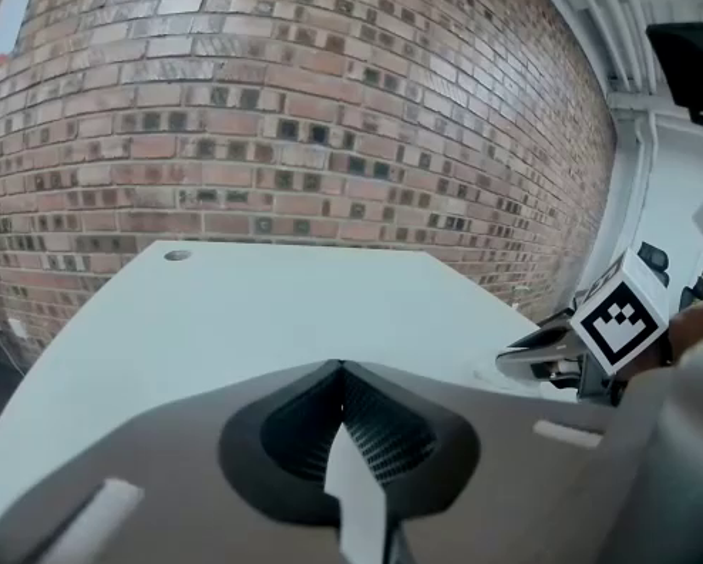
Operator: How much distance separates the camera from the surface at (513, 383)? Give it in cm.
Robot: 22.9 cm
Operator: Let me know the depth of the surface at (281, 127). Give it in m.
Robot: 0.400 m
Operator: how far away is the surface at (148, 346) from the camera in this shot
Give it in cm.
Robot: 18.2 cm
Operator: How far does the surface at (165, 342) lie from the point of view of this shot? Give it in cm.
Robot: 19.6 cm
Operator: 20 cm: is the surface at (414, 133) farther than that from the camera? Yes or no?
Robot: yes
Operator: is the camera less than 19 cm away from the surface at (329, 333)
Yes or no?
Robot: no
